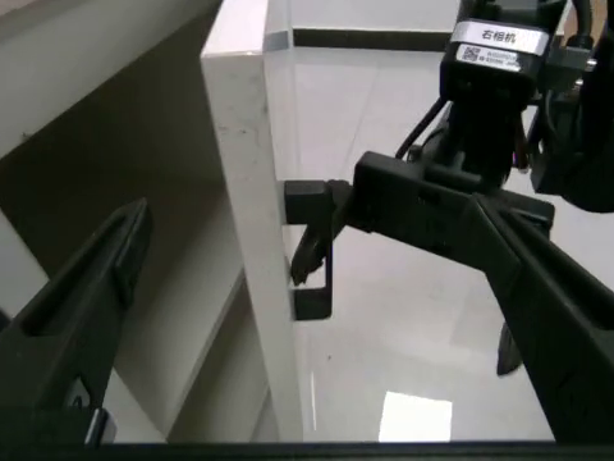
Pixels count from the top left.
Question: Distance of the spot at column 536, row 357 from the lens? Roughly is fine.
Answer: 4 in

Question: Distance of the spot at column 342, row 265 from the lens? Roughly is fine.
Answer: 39 in

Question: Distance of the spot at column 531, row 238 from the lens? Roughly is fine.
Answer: 4 in

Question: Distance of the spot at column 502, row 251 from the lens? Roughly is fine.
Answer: 4 in

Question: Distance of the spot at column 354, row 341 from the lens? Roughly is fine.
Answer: 34 in

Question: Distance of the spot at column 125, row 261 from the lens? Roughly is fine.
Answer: 4 in

